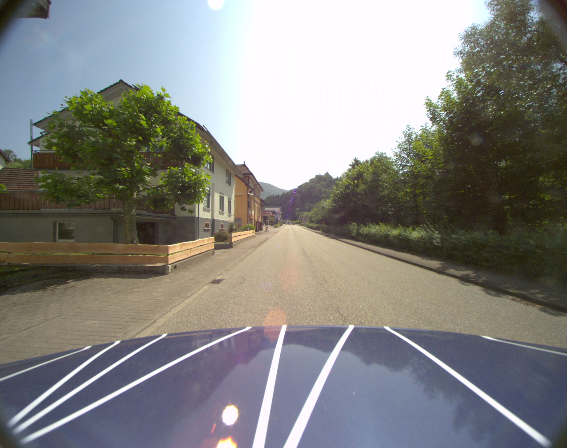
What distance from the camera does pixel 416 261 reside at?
28.9 ft

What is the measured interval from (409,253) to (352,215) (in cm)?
1752

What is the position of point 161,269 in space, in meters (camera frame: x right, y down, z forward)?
(-3.60, 1.26, 5.82)

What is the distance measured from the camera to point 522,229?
354 inches

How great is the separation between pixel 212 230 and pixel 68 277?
10.5 meters

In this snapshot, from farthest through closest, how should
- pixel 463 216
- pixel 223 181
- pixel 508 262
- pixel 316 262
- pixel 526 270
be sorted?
pixel 223 181, pixel 463 216, pixel 316 262, pixel 508 262, pixel 526 270

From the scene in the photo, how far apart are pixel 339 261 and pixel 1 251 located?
10706 millimetres

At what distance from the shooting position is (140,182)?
20.1ft

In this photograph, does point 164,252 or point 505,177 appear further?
point 505,177

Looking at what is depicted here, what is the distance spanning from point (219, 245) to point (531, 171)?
15612 millimetres

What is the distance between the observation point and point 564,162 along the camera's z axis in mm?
8302

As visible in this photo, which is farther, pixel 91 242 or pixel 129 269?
pixel 91 242

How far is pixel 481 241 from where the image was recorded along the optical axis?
22.5ft

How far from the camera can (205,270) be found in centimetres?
711

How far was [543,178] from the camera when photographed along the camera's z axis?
9.15 meters

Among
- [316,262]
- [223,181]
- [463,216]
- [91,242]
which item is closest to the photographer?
[316,262]

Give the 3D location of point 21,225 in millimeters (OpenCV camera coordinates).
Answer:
(-12058, -24, 9134)

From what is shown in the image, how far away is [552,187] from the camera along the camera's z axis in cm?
920

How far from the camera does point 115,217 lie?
8795mm

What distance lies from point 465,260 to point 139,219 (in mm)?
14032

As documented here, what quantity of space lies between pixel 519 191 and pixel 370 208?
41.1 feet

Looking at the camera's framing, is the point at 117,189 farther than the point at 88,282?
Yes

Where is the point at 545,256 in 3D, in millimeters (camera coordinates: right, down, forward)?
(6453, 751, 4927)
